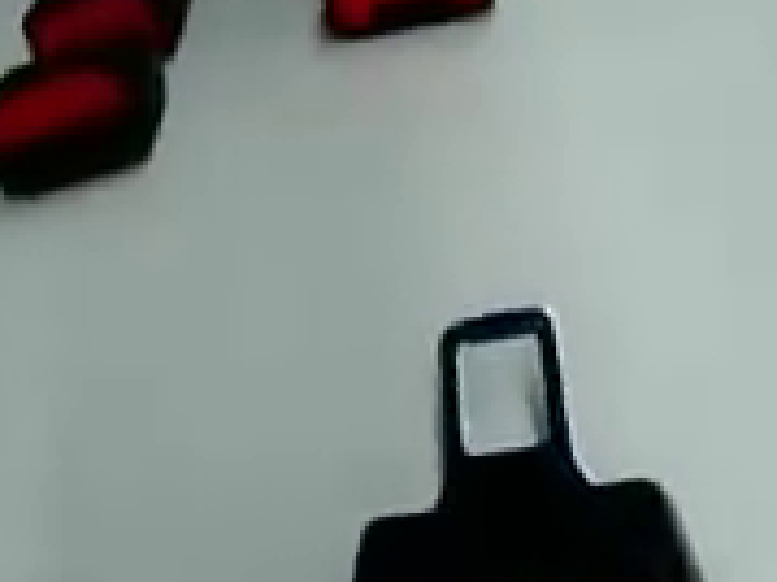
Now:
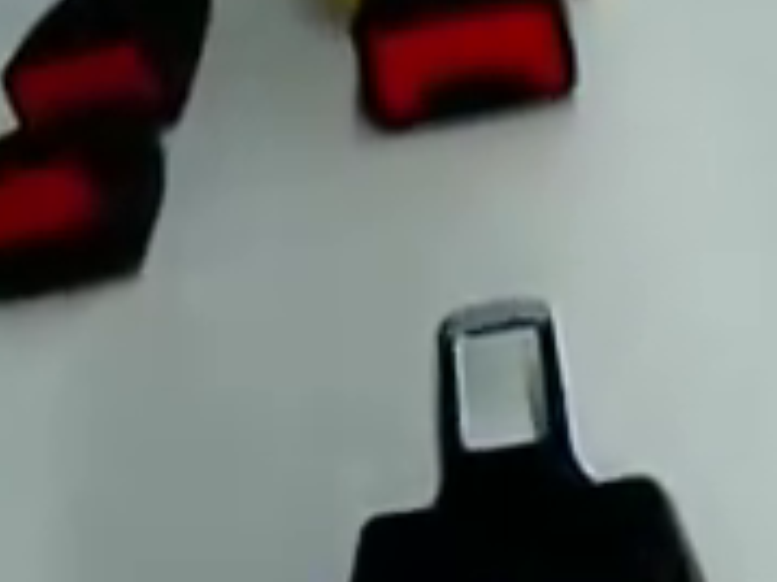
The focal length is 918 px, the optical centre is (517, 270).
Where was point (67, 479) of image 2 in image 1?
[90, 314]
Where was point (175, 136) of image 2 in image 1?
[172, 66]
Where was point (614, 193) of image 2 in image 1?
[540, 71]
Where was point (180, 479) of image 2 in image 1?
[189, 298]
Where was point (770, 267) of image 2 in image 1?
[667, 108]
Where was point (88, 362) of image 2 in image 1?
[106, 231]
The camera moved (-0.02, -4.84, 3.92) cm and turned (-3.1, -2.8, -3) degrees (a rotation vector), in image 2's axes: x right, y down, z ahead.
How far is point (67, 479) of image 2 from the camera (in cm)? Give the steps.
In image 1: (90, 314)
Lens distortion: too large to triangulate
Estimated depth ≈ 16.8 cm
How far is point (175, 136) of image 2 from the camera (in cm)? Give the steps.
In image 1: (172, 66)
Lens distortion: too large to triangulate
Estimated depth ≈ 24.0 cm
